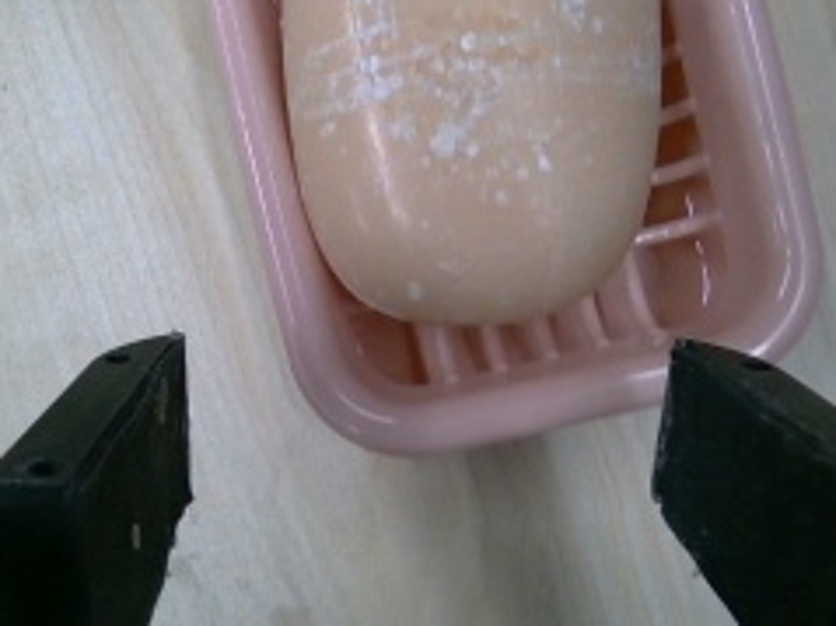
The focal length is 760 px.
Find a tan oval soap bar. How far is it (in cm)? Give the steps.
Pixel: (470, 15)
Endpoints: (292, 117), (655, 117)
Size in pixels = 655 - 292 = 363 px
True size ≈ 5.4 cm
Distance = focal length * true size / size in pixels = 760 * 5.4 / 363 = 11.3 cm
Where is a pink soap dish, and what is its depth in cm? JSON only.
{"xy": [418, 389], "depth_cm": 12.4}
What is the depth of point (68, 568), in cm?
6.5
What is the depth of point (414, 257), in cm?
11.2
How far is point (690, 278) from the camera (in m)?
0.13
